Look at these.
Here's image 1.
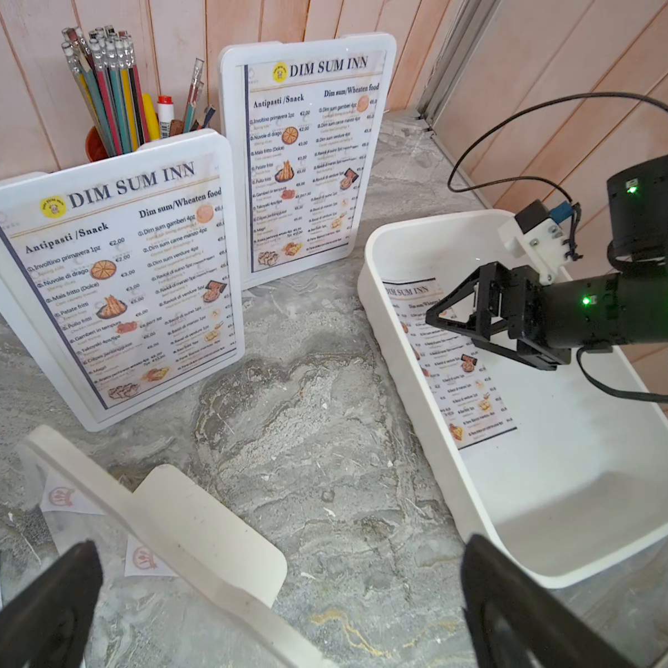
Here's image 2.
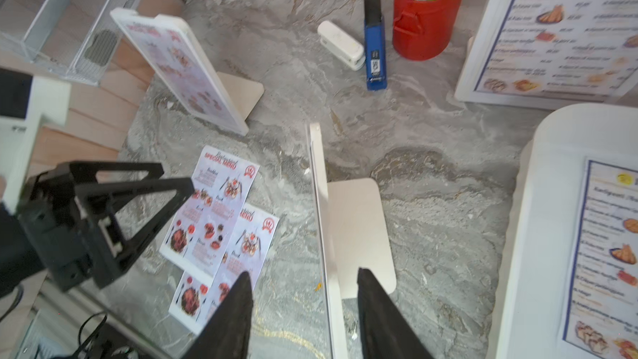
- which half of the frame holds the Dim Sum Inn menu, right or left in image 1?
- Right
